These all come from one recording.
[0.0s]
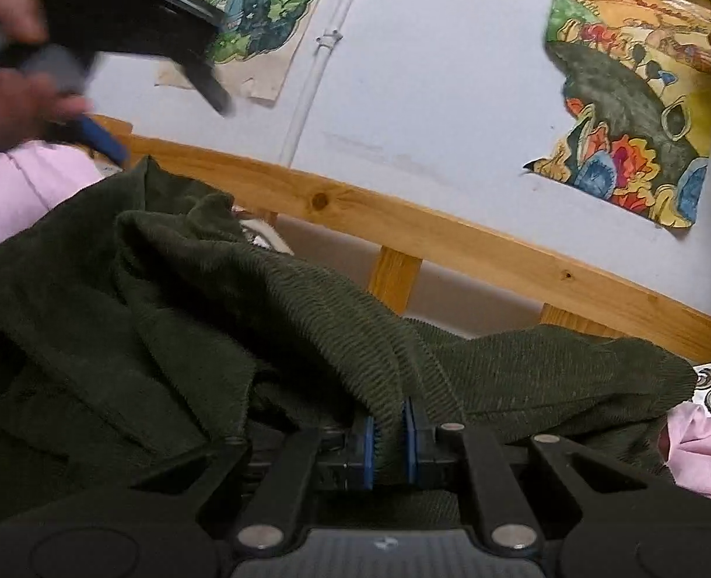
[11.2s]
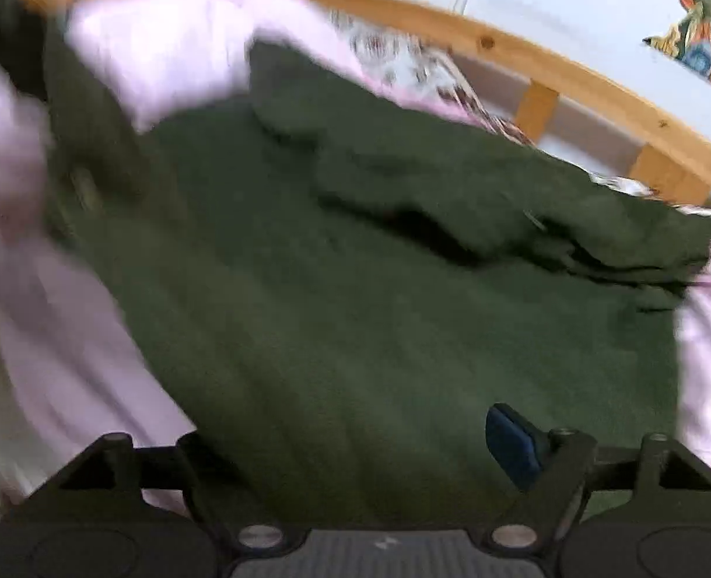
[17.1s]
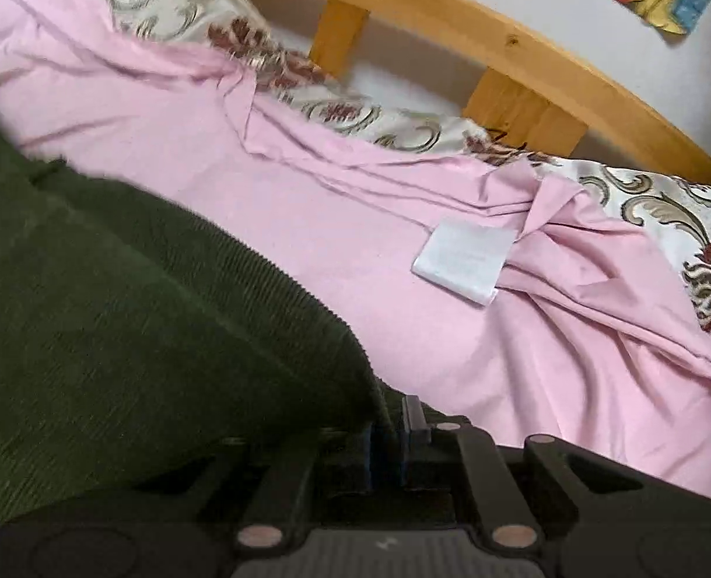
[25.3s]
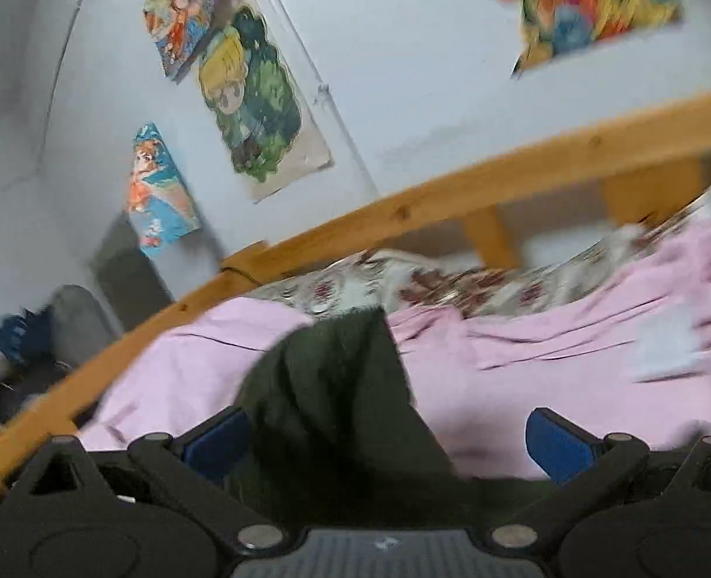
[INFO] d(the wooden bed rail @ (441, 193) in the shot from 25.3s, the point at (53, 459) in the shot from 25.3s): 0.54 m
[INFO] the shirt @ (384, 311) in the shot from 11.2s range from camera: 0.27 m
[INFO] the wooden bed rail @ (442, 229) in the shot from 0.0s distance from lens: 0.46 m
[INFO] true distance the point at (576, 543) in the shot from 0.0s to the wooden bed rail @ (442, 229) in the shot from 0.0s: 0.43 m
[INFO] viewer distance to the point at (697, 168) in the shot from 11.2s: 0.45 m
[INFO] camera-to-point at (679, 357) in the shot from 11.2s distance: 0.28 m
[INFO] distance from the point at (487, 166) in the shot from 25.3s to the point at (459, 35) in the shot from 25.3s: 0.19 m
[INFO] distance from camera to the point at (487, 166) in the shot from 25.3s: 0.49 m
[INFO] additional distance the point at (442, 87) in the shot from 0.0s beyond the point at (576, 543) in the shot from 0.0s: 0.46 m
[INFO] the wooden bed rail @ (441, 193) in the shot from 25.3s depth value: 0.55 m
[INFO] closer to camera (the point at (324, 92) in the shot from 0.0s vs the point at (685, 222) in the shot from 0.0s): the point at (685, 222) in the shot from 0.0s
